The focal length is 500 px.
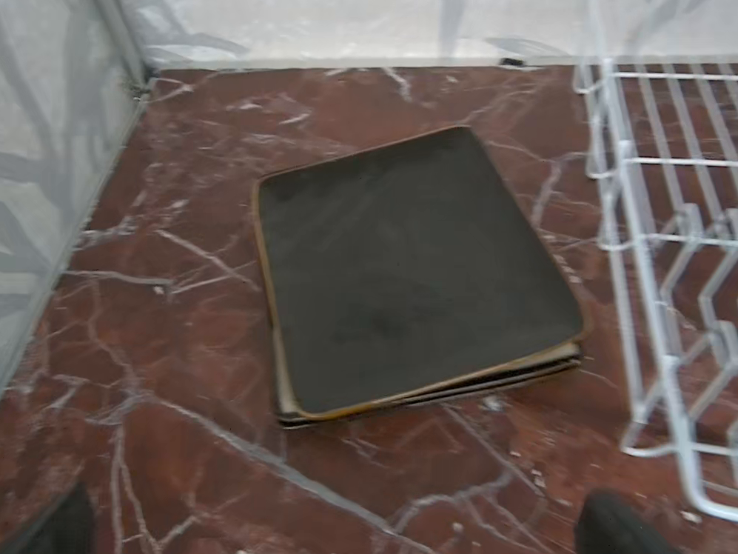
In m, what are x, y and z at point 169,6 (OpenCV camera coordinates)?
(-0.237, -0.300, 0.554)

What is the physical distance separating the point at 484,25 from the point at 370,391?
0.428m

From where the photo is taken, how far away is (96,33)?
0.542 m

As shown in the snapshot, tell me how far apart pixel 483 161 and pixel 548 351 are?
159mm

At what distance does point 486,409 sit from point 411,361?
67 millimetres

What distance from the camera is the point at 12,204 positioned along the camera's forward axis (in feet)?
1.461

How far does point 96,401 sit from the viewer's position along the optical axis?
0.368m

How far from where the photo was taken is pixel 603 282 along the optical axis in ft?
1.334

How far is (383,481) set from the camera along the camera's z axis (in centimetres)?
33.6

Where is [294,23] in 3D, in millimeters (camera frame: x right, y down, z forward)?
(-90, -281, 566)

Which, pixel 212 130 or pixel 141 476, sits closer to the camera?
pixel 141 476

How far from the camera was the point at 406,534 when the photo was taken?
1.054ft

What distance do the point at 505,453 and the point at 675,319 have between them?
6.43 inches

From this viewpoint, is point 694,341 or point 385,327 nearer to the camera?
point 385,327

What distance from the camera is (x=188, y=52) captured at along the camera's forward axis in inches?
23.61

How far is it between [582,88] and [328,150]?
0.889 feet

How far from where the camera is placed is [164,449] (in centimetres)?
34.9

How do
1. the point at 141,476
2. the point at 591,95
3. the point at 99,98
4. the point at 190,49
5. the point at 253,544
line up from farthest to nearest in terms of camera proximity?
1. the point at 190,49
2. the point at 99,98
3. the point at 591,95
4. the point at 141,476
5. the point at 253,544

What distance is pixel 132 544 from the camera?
32.1 cm

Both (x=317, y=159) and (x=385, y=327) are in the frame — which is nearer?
(x=385, y=327)

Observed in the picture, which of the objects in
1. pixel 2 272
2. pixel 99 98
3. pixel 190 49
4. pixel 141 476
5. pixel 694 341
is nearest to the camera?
pixel 141 476

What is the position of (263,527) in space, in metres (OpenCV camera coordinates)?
(-0.068, 0.147, 0.324)

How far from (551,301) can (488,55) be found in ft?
1.155
